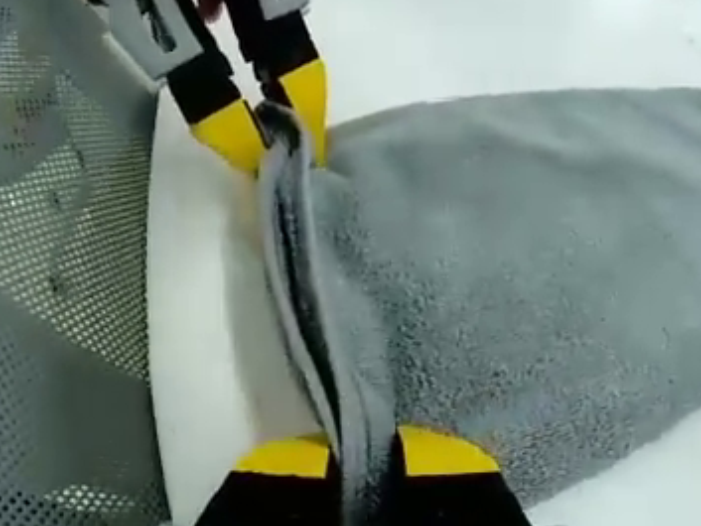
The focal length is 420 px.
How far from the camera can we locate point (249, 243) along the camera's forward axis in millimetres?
177

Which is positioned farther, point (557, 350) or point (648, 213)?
point (648, 213)

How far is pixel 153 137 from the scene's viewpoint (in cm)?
21.2

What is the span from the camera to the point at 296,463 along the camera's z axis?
0.093 metres

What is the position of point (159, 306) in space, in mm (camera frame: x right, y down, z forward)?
(-79, 19, 160)

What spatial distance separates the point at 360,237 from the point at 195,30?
0.108 m

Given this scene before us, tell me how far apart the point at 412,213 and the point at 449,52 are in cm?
16.3

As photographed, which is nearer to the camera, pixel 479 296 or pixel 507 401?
pixel 507 401

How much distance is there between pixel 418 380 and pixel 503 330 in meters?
0.036

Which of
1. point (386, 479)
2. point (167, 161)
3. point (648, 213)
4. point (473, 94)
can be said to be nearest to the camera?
point (386, 479)

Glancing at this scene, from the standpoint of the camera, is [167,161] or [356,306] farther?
[167,161]

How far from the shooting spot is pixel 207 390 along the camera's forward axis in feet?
0.470

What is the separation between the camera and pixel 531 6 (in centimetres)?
32.2

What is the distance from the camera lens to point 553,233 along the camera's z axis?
0.164 m

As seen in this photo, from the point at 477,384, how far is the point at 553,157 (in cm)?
12.0

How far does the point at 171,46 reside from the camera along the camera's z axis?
0.458 ft

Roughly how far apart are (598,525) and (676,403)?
5.7 centimetres

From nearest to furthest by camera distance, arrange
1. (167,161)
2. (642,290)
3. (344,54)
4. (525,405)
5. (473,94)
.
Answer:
(525,405) < (642,290) < (167,161) < (473,94) < (344,54)

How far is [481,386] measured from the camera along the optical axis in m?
0.132

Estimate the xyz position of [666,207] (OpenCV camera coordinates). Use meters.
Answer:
(0.165, -0.027, 0.171)

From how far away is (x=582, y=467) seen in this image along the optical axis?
115 millimetres

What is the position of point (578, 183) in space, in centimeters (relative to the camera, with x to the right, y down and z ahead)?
(11.0, -3.7, 17.7)

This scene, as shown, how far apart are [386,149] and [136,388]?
0.148 meters
